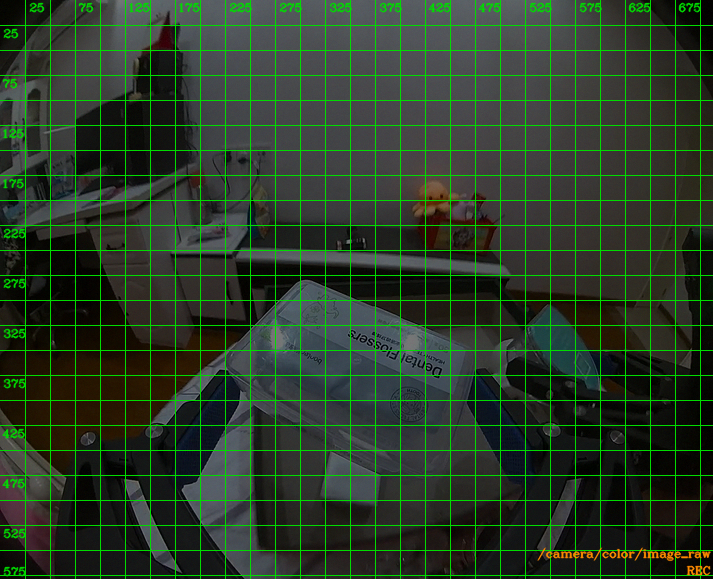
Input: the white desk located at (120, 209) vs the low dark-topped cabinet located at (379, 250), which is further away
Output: the low dark-topped cabinet
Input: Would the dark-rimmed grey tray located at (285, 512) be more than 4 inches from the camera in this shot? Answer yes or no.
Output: yes
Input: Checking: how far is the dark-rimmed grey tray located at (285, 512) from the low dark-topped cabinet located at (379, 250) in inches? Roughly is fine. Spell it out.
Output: forty-one inches
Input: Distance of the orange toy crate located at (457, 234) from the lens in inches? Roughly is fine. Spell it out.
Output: forty-four inches
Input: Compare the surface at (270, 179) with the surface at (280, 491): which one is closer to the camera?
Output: the surface at (280, 491)
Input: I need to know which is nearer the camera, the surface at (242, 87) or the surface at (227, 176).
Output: the surface at (242, 87)
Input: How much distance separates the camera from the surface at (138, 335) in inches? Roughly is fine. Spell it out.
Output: forty-one inches
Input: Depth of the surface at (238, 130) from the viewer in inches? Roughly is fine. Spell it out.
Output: forty inches
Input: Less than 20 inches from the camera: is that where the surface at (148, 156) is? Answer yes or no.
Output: no
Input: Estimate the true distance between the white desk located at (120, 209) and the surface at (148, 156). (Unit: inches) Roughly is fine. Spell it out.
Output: ten inches
